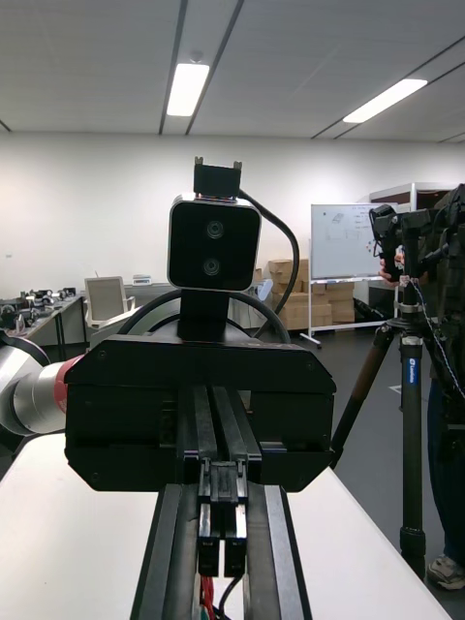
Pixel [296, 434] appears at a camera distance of 16.7 cm.
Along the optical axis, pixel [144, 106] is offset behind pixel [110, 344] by 411.1 cm.
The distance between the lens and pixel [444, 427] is 87.0 cm.
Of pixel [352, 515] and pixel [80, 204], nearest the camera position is pixel [352, 515].
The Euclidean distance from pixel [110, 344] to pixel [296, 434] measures 8.9 cm.
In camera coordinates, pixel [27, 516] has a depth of 71.7 cm.
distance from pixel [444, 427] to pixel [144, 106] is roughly 450.1 cm
